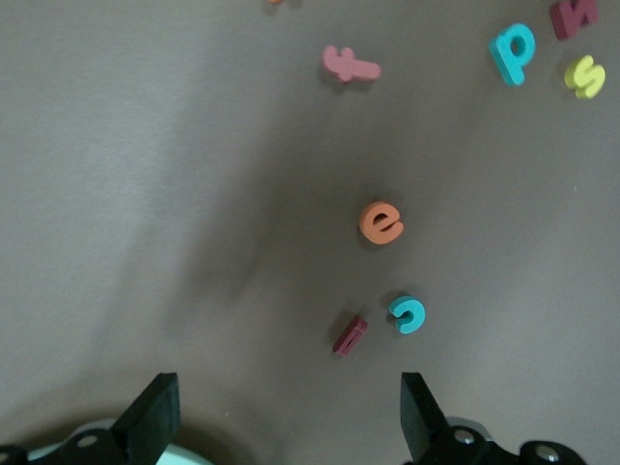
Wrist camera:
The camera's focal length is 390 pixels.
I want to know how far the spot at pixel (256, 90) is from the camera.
21.0 centimeters
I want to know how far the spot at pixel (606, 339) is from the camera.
30.6 centimeters
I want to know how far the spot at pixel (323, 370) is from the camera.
25.7 centimeters
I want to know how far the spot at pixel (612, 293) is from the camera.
29.7 centimeters
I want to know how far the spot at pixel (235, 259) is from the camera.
22.8 centimeters
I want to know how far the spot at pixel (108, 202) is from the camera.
20.7 centimeters
